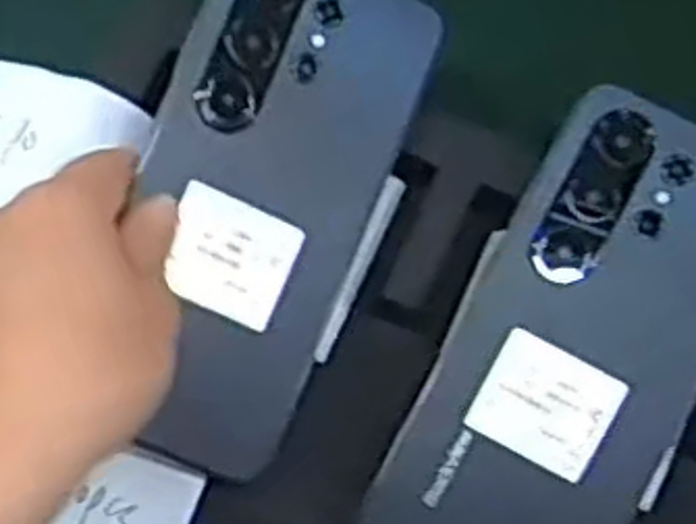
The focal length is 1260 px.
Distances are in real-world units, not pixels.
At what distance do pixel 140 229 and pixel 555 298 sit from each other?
0.136m

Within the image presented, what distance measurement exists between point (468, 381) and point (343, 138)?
91mm

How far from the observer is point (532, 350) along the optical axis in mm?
412

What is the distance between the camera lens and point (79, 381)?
0.314 meters

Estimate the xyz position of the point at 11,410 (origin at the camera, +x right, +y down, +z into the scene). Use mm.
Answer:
(-83, 36, 304)

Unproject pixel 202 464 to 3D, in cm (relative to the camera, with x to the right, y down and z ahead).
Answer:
(-4.7, 6.5, 40.2)

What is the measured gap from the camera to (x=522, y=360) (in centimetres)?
41.3

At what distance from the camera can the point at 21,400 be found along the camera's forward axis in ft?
1.002

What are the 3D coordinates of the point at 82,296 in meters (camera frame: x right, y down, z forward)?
(-0.071, 0.009, 0.332)

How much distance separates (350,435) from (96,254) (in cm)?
11.8

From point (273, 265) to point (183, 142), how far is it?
0.161 feet

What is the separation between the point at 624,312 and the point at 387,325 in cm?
7.6

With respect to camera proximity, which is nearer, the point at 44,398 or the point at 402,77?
the point at 44,398

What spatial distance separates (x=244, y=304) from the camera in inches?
16.14

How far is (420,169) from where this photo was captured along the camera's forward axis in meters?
0.440

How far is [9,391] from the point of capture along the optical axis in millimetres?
306

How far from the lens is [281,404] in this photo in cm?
41.0

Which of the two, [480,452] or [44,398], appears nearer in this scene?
[44,398]

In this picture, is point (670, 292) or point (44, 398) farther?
point (670, 292)

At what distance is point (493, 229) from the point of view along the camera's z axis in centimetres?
43.1

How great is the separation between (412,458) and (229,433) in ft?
0.201
